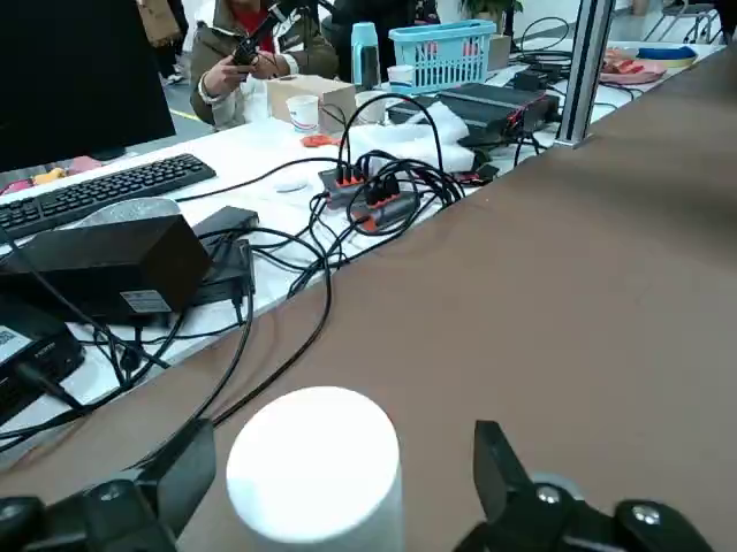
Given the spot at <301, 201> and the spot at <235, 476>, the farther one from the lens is the spot at <301, 201>.
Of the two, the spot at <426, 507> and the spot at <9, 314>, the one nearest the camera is the spot at <426, 507>.
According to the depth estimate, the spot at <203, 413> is 39.5 cm from the camera.
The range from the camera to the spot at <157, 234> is 44.4 cm.
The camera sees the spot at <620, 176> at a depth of 72.1 cm.
